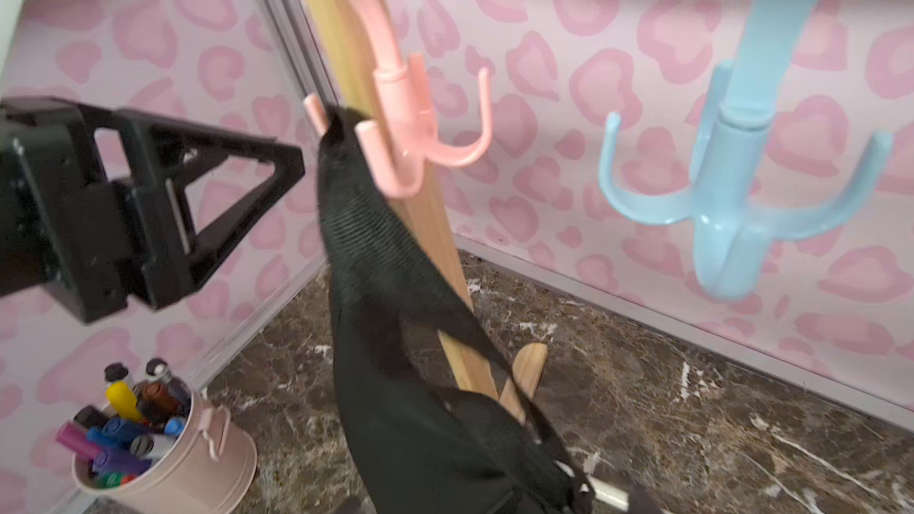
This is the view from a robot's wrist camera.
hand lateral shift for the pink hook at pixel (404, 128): 1.5in to the left
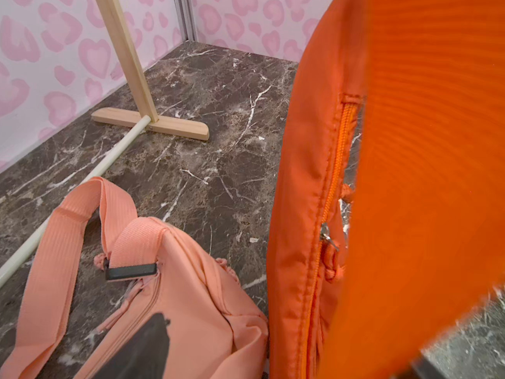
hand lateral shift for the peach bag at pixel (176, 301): 3.4in to the left
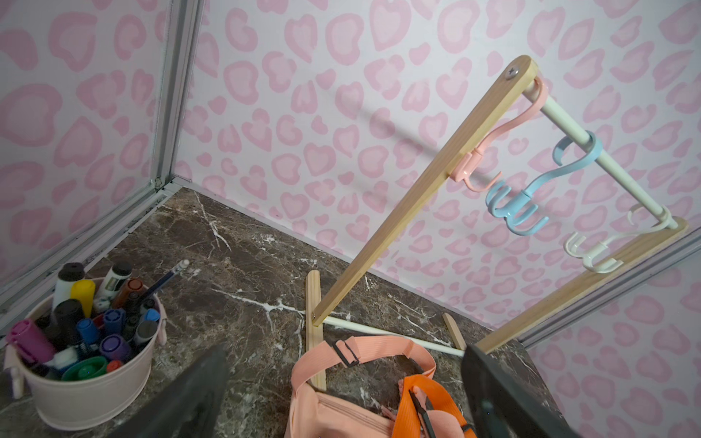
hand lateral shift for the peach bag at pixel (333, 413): 0.5in to the left
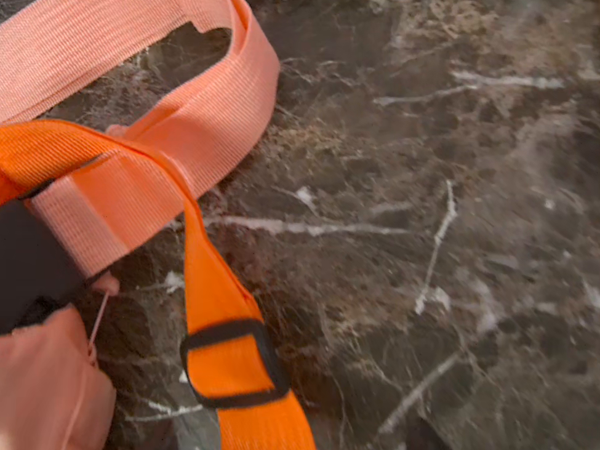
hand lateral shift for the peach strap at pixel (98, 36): 3.9in to the left
